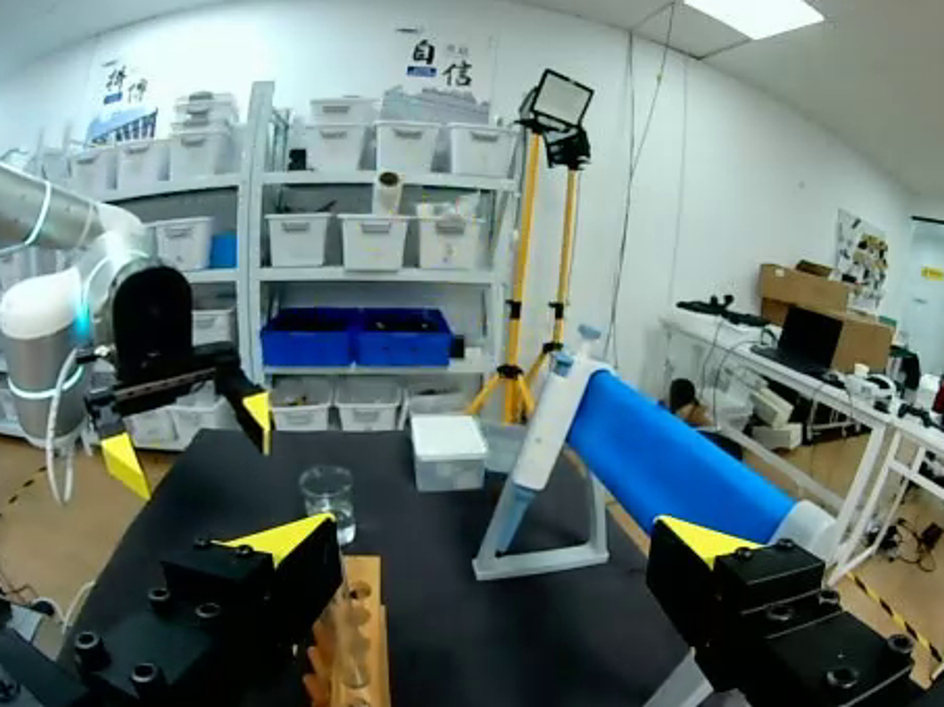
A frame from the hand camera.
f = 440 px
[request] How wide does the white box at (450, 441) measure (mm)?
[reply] approximately 105 millimetres
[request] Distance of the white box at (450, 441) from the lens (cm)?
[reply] approximately 65.0 centimetres
